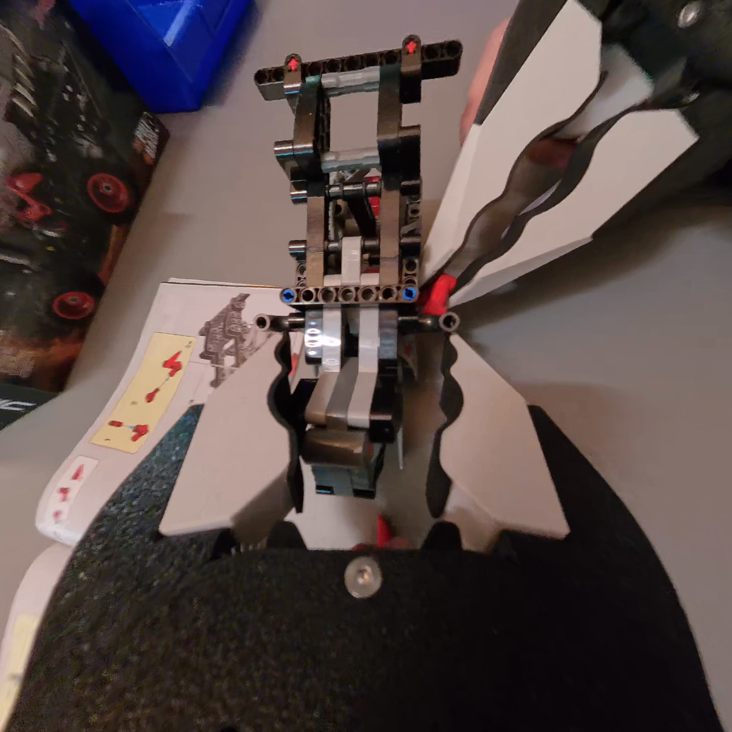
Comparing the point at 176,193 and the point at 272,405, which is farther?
the point at 176,193

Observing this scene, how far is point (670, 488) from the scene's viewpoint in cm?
14.7

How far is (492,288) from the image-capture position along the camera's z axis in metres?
0.140

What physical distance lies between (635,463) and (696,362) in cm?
6.5

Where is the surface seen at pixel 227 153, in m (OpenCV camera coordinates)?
(-0.126, -0.193, 0.280)

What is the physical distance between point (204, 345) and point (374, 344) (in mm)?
154

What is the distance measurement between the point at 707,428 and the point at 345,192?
0.206m

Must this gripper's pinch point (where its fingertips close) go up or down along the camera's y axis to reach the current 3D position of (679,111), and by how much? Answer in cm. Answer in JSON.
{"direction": "up", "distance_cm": 7.2}

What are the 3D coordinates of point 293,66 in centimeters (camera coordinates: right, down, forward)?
(-3.0, -12.3, 12.6)

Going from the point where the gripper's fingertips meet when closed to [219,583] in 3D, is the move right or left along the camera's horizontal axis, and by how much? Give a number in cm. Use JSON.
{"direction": "left", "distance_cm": 2.3}

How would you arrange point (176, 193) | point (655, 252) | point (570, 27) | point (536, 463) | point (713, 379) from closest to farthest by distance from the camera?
point (536, 463) < point (570, 27) < point (713, 379) < point (655, 252) < point (176, 193)

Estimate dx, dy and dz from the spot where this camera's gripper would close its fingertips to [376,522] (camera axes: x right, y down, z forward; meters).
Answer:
(0.006, 0.099, 0.013)

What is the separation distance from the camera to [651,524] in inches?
5.69

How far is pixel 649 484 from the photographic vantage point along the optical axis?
149 millimetres

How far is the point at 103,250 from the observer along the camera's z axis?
250mm

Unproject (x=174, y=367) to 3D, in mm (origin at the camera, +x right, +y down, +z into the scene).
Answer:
(-136, 1, 218)

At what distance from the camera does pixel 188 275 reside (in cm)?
24.4

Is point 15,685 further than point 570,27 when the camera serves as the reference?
Yes

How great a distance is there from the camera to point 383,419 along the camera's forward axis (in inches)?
4.09

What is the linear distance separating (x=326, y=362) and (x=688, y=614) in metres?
0.190

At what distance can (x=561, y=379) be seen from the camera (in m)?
0.171

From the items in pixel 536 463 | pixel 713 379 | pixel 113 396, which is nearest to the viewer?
pixel 536 463

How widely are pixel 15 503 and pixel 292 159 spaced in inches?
11.31

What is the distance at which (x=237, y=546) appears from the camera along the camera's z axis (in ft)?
0.208

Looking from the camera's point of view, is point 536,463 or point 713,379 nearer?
point 536,463

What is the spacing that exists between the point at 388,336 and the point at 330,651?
0.096 metres

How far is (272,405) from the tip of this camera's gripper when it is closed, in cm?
7.1
